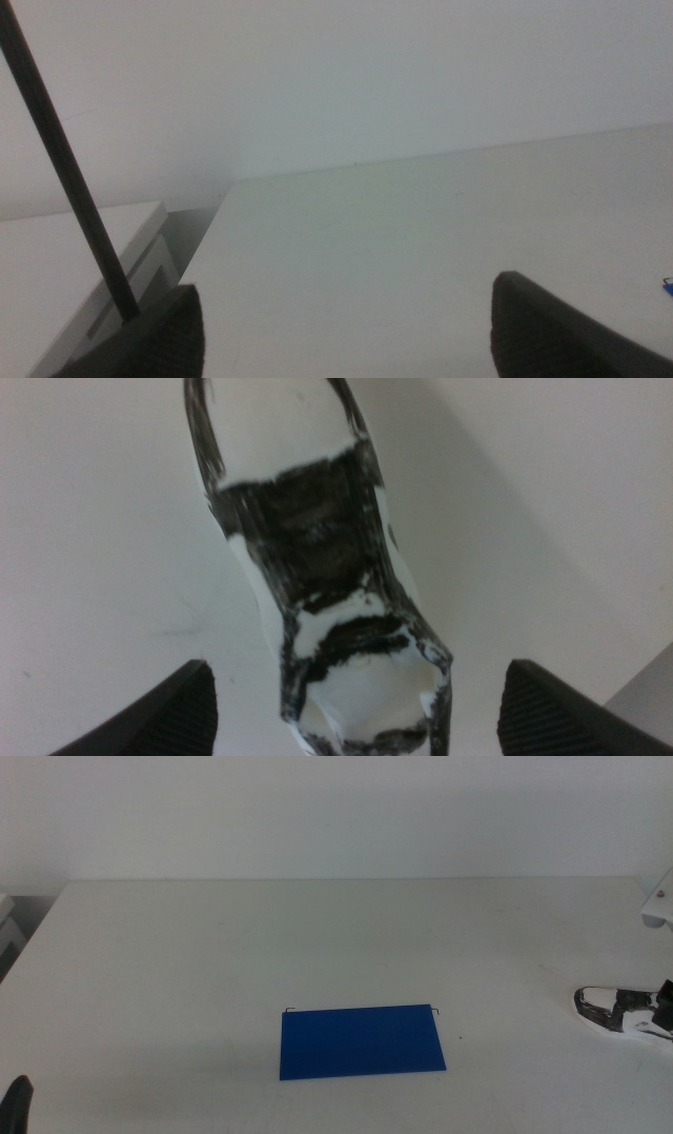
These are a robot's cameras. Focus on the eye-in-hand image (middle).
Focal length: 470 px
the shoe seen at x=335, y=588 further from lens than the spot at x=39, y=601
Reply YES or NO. NO
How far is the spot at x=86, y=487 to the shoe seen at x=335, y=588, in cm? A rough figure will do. roughly 10 centimeters
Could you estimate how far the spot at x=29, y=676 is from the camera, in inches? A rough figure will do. roughly 7 inches
